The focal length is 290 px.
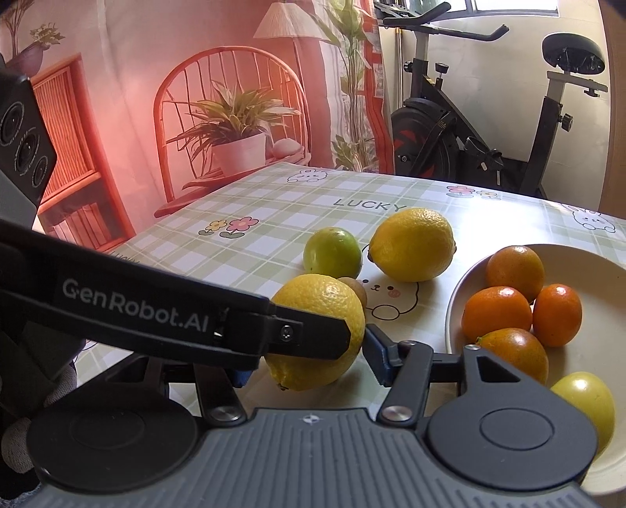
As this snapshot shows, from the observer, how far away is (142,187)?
57.4 cm

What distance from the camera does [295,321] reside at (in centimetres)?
8.5

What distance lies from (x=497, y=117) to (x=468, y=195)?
110.3cm

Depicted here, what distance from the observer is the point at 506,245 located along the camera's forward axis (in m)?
0.234

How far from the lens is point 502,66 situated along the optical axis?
86.9 centimetres

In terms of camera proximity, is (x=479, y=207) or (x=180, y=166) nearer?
(x=479, y=207)

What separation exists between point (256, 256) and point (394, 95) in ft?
4.037

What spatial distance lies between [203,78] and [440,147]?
0.896 m

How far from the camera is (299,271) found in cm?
25.4

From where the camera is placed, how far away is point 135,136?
525 mm

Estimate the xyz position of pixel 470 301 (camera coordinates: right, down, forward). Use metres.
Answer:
(0.091, 0.025, 0.145)

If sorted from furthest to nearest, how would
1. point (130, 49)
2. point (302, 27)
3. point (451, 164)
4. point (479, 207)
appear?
point (451, 164) > point (302, 27) > point (130, 49) > point (479, 207)

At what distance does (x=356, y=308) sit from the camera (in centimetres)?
12.2

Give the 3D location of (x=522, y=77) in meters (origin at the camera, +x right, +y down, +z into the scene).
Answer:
(0.921, -0.765, 0.818)

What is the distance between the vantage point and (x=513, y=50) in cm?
77.8

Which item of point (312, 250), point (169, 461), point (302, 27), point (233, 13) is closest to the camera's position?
point (169, 461)

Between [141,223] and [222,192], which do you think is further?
[141,223]

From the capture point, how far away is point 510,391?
2.11 inches

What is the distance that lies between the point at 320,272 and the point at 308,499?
0.594ft

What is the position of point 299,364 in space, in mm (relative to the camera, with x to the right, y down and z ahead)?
(-3, 40, 104)

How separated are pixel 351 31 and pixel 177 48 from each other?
1.979 feet

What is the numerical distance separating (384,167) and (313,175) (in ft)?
2.555

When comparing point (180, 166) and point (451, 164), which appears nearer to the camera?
point (180, 166)
